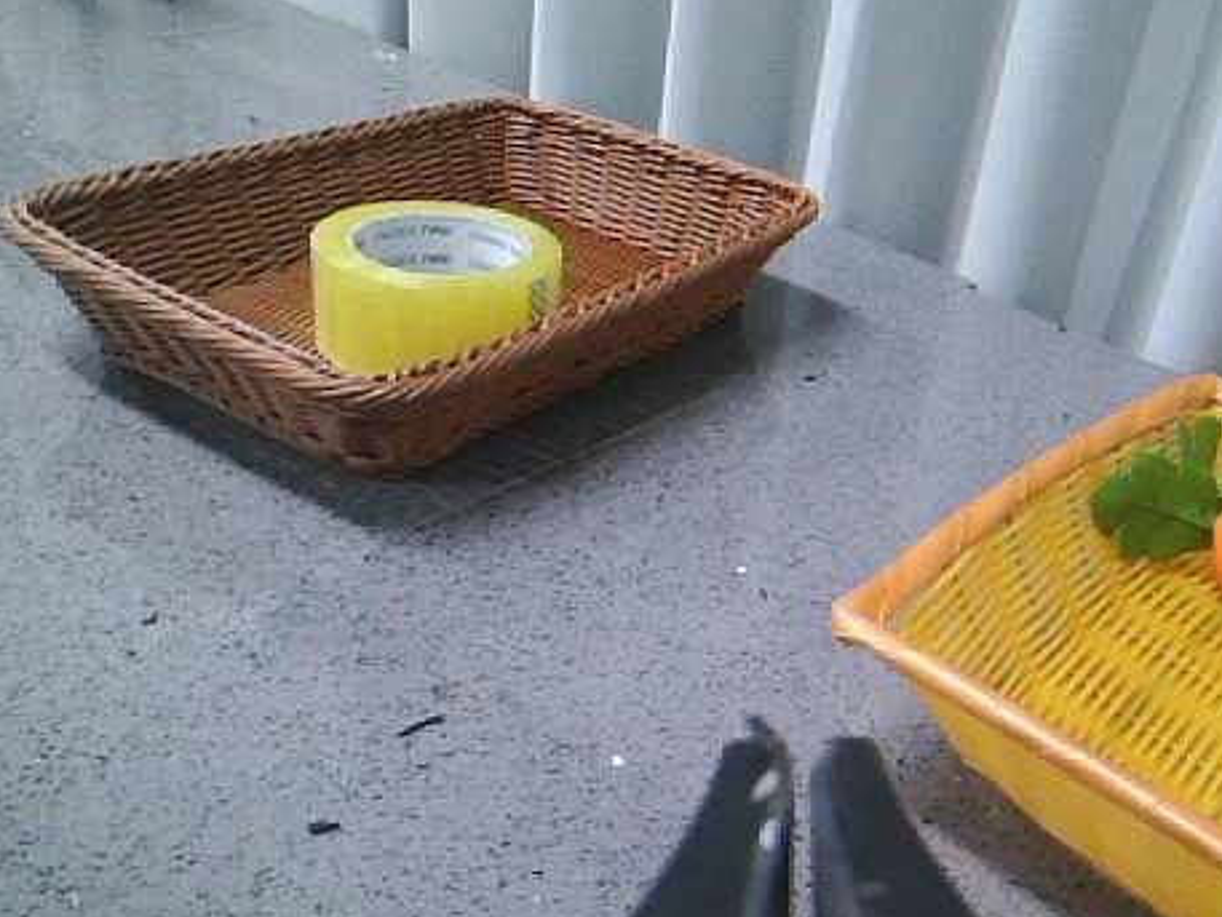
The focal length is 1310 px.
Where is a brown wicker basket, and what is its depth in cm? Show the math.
Location: (180, 255)
Opposite edges: (104, 352), (815, 211)
Apparent span = √((815 − 104)² + (352 − 211)²) = 725 px
Actual span ≈ 34.1 cm
Distance from the camera = focal length × actual span / apparent span = 1310 × 34.1 / 725 = 61.6 cm
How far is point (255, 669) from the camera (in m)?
0.432
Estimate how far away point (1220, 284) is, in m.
0.750
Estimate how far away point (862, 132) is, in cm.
86.3
